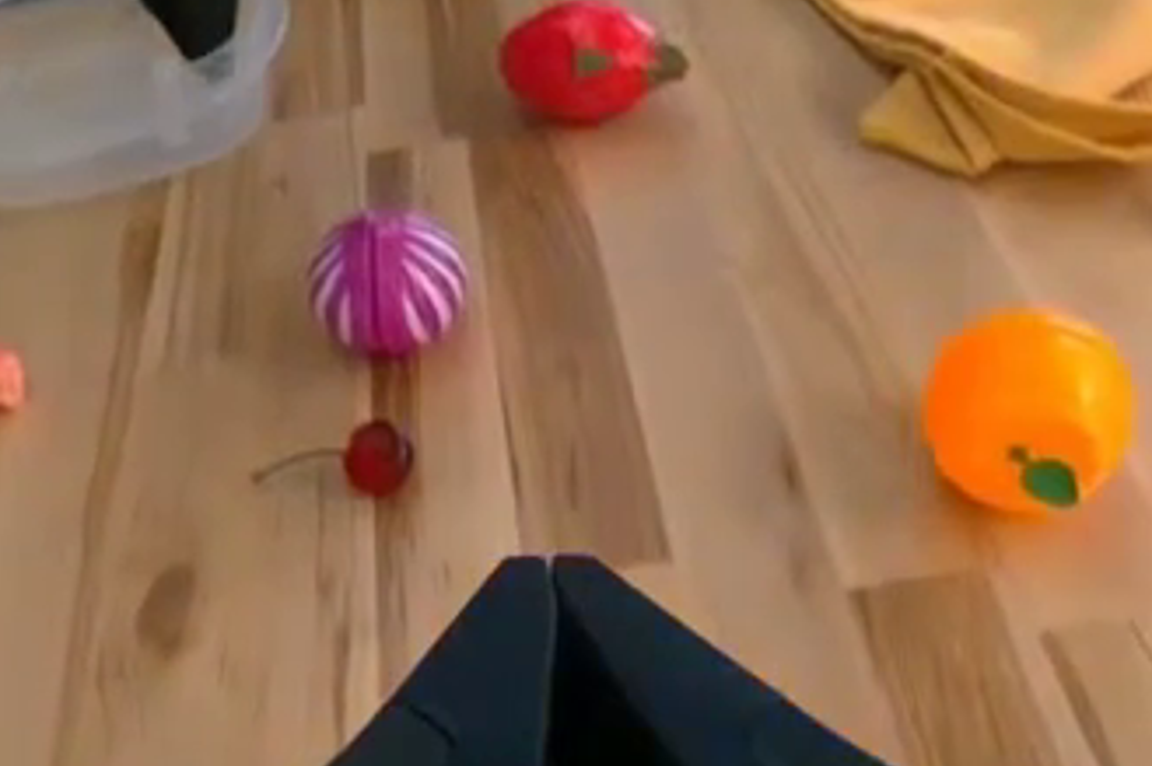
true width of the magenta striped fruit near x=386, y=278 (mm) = 53
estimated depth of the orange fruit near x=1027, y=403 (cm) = 30
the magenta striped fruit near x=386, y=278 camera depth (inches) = 15
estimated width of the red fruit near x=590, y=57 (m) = 0.06
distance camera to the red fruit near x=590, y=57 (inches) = 18
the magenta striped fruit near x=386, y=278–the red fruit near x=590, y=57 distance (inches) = 6
